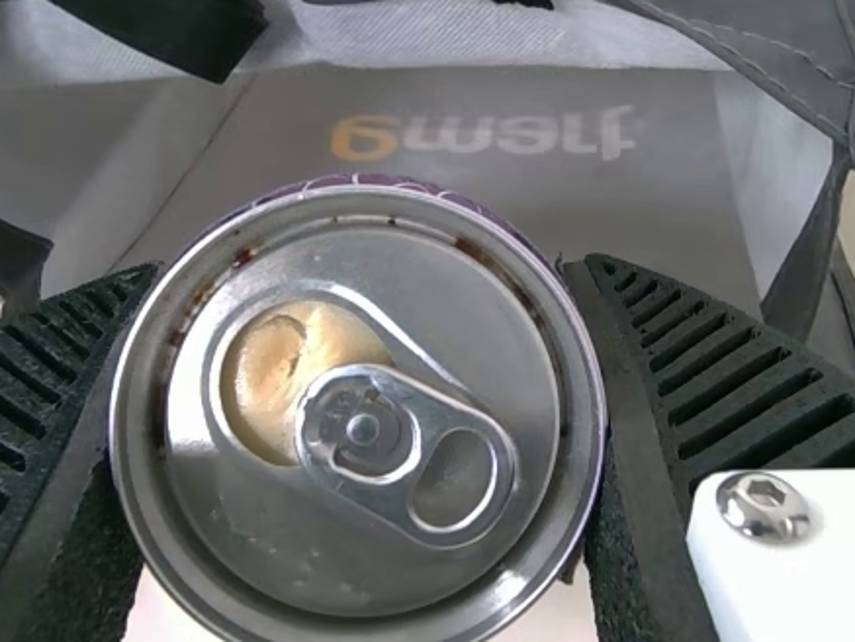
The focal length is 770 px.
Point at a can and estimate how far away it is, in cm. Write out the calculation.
Location: (360, 408)
Endpoints: (131, 527), (581, 326)
Apparent size = √((581 − 131)² + (527 − 326)²) = 493 px
Physical size ≈ 5.4 cm
Depth = focal length × physical size / apparent size = 770 × 5.4 / 493 = 8.4 cm
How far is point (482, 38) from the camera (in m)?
0.203
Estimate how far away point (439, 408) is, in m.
0.084
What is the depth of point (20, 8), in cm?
21.9
